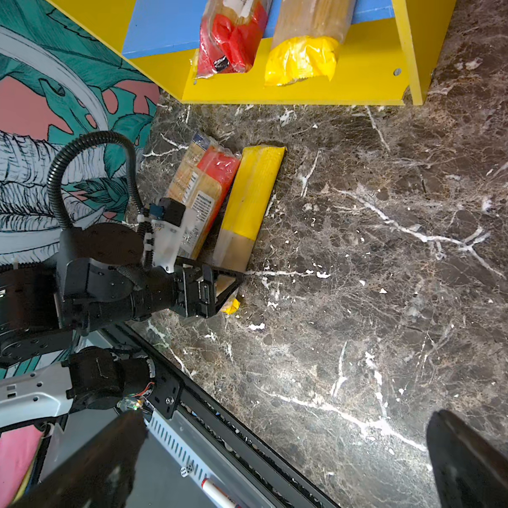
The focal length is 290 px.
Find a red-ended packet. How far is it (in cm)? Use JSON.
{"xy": [235, 20], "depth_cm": 30.7}
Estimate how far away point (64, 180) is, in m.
0.633
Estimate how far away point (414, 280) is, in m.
0.347
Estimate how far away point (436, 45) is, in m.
0.347
